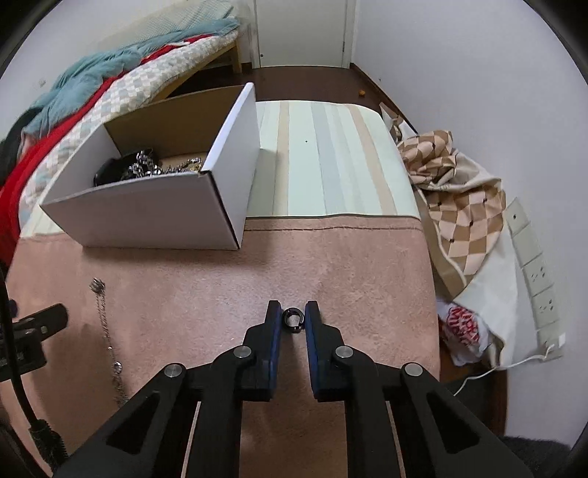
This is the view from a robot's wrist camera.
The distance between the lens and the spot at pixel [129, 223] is 4.8 inches.
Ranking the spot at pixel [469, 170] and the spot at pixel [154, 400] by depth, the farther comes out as the spot at pixel [469, 170].
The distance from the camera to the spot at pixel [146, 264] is 5.8 inches.
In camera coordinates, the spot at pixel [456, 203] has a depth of 19.0 inches.
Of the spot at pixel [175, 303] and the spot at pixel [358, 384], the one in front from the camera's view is the spot at pixel [358, 384].
